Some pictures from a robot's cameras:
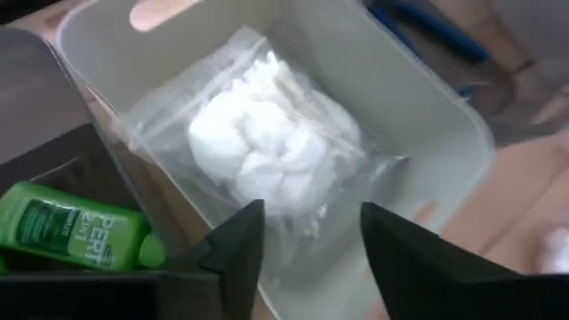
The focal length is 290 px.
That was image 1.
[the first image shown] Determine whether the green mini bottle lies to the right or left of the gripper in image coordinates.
Left.

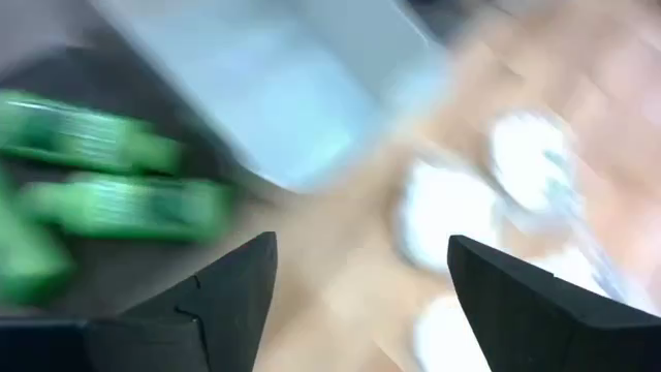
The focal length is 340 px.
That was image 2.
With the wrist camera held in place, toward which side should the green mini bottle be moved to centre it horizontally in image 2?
Right.

